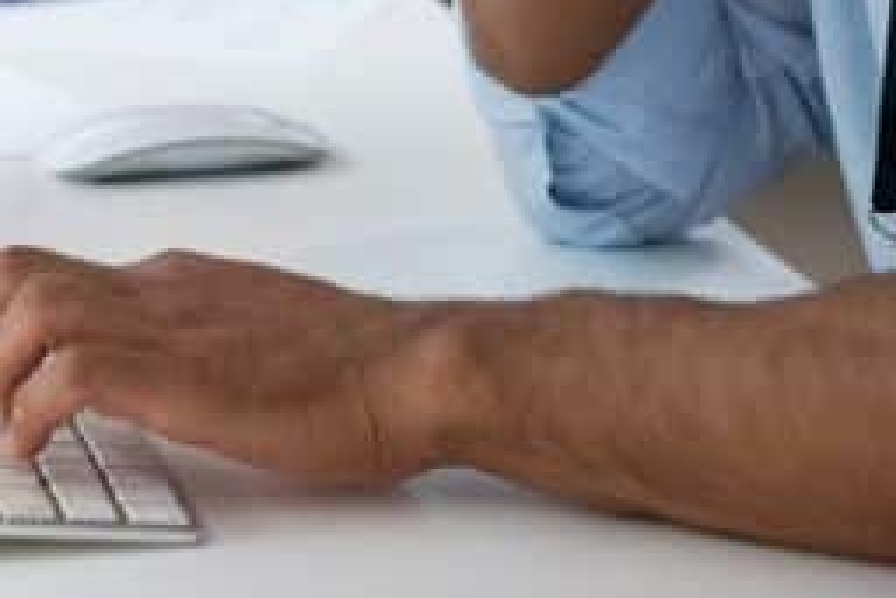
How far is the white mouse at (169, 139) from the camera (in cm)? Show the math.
Edges: (43, 156), (319, 136)
Actual size ≈ 9.5 cm
Size in pixels = √((319 - 43)² + (156 - 136)²) = 277 px
Focal length ≈ 5600 px
Distance = focal length × actual size / size in pixels = 5600 × 9.5 / 277 = 192.1 cm
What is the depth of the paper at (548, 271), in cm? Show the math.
Edges: (289, 261), (781, 261)
Actual size ≈ 16.3 cm
Size in pixels = 781 - 289 = 492 px
Distance = focal length × actual size / size in pixels = 5600 × 16.3 / 492 = 185.5 cm
